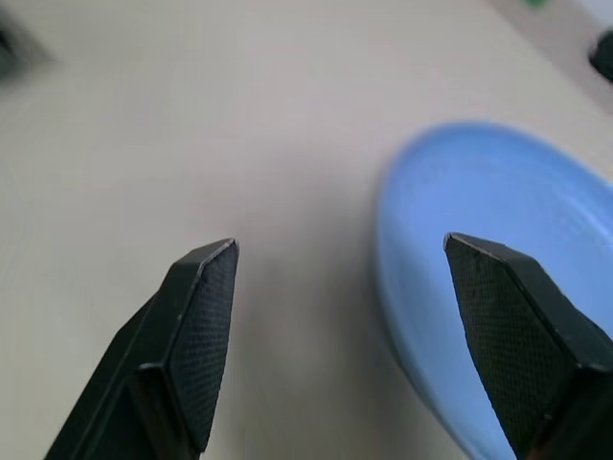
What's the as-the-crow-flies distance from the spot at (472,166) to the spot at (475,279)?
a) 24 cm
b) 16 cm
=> b
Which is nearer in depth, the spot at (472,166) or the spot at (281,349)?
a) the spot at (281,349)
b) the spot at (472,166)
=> a
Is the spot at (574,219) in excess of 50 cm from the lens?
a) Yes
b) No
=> b
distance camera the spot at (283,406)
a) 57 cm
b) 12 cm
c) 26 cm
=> b
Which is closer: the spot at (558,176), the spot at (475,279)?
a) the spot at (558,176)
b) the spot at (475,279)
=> b
